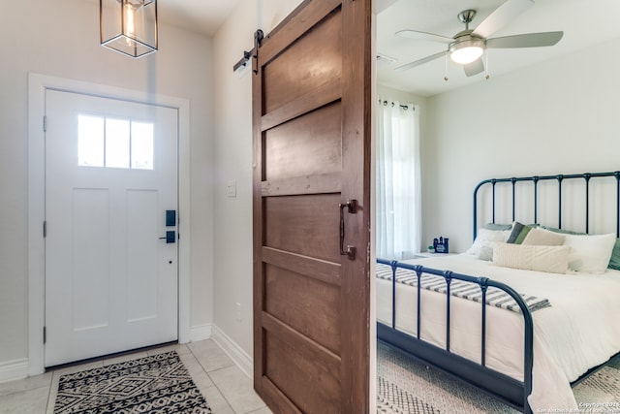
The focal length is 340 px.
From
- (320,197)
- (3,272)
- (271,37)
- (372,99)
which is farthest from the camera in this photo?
(3,272)

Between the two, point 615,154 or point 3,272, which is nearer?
point 3,272

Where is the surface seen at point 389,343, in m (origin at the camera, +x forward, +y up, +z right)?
(2.56, -1.02, 0.60)

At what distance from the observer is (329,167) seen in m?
1.52

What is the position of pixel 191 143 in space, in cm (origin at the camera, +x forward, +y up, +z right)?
(297, 55, -102)

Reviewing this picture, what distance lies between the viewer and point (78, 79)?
8.29ft

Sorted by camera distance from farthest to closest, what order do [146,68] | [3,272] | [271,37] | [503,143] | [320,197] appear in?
[503,143] > [146,68] > [3,272] > [271,37] > [320,197]

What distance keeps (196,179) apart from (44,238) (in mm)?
1146

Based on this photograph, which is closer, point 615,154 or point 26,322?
point 26,322

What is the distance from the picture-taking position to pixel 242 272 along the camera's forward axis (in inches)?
97.3

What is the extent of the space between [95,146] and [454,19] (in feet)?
9.88

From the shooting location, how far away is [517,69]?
3.83 metres

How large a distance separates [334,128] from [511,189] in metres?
3.30

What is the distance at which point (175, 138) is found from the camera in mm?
2902

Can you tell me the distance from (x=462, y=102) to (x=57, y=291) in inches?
186

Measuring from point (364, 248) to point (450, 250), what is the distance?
12.3 feet

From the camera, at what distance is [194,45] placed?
2980 millimetres

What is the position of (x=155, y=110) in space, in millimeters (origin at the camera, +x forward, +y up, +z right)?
(2830, 798, -1272)

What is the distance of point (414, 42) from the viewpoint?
3.19 metres

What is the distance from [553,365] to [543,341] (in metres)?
0.11

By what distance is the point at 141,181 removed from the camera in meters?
2.75

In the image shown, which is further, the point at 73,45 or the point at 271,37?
the point at 73,45

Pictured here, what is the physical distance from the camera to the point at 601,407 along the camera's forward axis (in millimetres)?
2023
